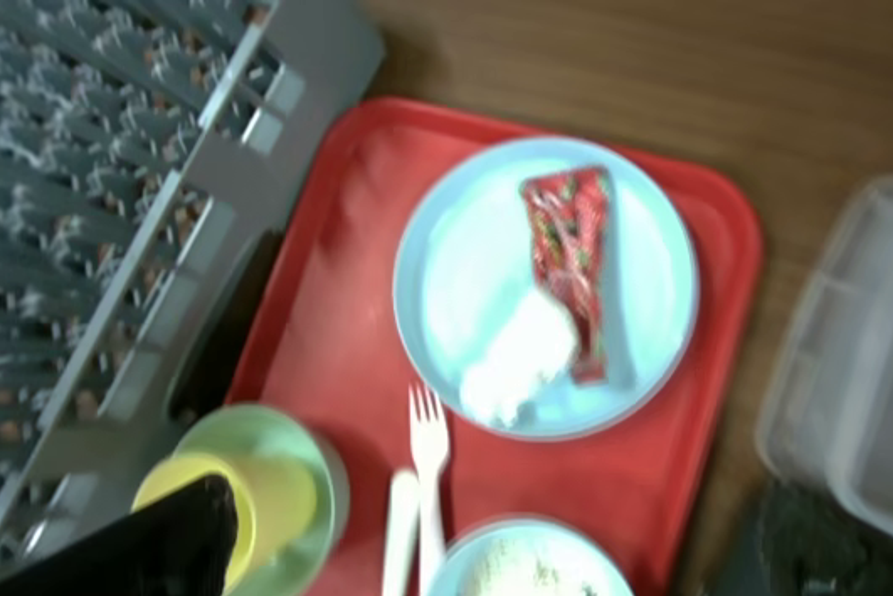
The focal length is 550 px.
### Which object is closer to the gripper's fingertips in 3D space, the red wrapper or the white tissue?
white tissue

### If we moved the dull-yellow cup instead of the camera, which way sideways would it need to go to be horizontally centred in the photo?
right

### is the dull-yellow cup down or up from the red wrapper in the photo? one word answer
down

### Quick one: left or right to line the gripper up with the pale blue plate at (461, 275)?
left

### On the screen, to get to the dull-yellow cup, which vertical direction does the pale blue plate at (461, 275) need to take?
down

